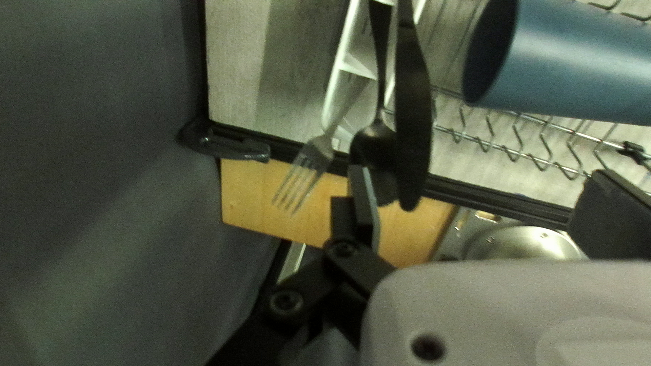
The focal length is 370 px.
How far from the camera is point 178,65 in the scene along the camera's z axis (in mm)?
370

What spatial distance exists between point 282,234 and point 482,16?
0.348 m

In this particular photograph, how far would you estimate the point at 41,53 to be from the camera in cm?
23.1

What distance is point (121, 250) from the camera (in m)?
0.322

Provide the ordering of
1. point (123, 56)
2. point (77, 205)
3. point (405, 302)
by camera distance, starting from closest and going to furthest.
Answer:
point (405, 302), point (77, 205), point (123, 56)

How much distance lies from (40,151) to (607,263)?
29.6 centimetres

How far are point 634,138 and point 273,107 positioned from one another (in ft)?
1.159

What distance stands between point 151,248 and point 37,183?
140 millimetres

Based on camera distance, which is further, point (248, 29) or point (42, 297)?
point (248, 29)

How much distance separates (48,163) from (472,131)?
1.188 feet

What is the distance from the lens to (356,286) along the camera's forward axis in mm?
94

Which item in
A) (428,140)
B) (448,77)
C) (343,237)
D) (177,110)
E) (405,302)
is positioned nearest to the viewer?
(405,302)

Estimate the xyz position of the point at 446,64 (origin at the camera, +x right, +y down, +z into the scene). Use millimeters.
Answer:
(115, -110, 341)

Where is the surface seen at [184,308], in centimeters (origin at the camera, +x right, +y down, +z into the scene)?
(-16.1, 14.7, 42.7)

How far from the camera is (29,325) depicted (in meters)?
0.242

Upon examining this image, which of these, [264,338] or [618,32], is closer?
[264,338]

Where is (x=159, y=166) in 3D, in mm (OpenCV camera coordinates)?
(-163, -16, 363)

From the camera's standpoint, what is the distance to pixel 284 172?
0.448m

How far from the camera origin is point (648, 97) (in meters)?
0.256

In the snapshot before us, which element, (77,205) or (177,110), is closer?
(77,205)

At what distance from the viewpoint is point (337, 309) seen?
107 millimetres

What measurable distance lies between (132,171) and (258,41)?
17.4 centimetres

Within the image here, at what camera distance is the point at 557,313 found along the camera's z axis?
0.229 ft
